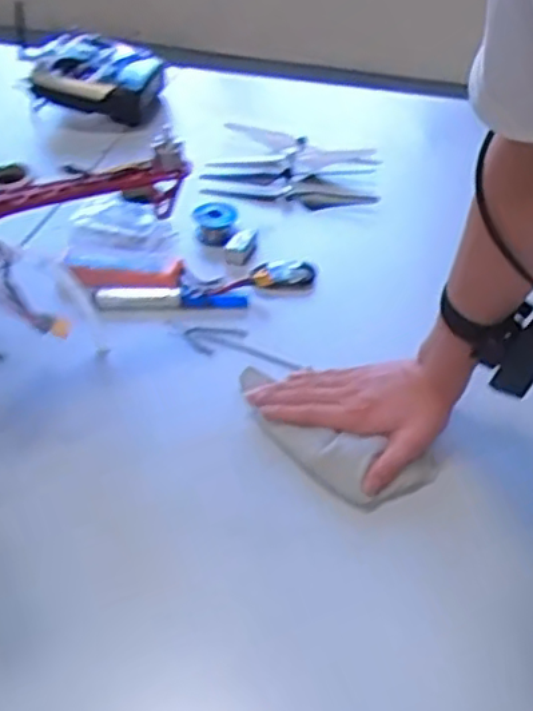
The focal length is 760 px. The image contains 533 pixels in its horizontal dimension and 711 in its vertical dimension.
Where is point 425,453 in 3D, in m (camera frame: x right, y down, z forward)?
(0.139, 0.083, 0.647)

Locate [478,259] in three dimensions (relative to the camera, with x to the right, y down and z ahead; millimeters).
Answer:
(154, -69, 533)

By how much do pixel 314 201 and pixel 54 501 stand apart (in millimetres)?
527

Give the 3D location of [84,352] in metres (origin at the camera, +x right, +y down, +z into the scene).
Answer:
(-0.176, -0.005, 0.778)

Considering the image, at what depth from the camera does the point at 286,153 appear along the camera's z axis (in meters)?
1.074

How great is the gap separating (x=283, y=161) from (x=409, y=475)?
0.563 meters

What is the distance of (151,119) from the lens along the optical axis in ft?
3.814

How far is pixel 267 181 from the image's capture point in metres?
1.020

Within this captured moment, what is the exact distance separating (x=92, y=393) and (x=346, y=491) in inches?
10.33

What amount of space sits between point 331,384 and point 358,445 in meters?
0.070

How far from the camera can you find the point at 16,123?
1.179 meters

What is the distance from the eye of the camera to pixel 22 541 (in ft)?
1.994

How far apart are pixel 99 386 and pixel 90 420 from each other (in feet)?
0.152

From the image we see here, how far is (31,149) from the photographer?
1.218 meters

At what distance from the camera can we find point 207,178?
102.8 cm

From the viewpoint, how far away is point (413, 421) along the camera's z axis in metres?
0.630

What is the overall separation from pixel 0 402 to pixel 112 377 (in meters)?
0.101

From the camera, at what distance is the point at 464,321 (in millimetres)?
583
